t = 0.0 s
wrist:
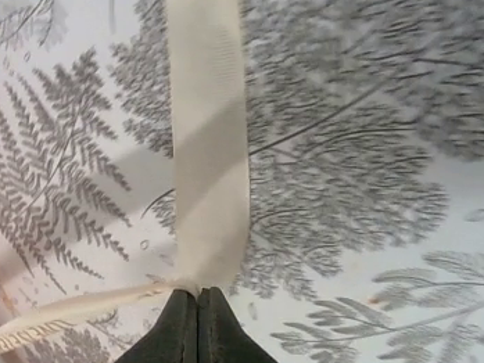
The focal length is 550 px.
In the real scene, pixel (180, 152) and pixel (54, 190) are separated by 89 millimetres, point to point.
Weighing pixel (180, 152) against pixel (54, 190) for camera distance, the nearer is pixel (180, 152).
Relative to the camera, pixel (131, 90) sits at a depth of 188 millimetres.
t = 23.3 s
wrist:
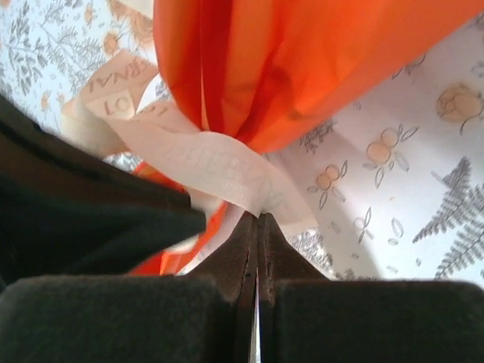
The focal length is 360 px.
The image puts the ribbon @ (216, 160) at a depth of 159 millimetres.
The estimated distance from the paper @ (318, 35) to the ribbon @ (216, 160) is 65 millimetres.
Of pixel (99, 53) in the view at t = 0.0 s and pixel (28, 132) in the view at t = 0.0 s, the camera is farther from pixel (28, 132) in the view at t = 0.0 s.
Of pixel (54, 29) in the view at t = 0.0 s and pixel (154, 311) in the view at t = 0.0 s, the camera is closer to pixel (54, 29) in the view at t = 0.0 s.
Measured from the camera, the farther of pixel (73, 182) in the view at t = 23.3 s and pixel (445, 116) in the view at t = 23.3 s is pixel (445, 116) in the view at t = 23.3 s.
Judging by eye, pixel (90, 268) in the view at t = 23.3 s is 153 millimetres from the camera.
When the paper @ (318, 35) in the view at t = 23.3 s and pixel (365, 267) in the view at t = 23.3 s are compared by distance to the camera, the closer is the paper @ (318, 35) in the view at t = 23.3 s.
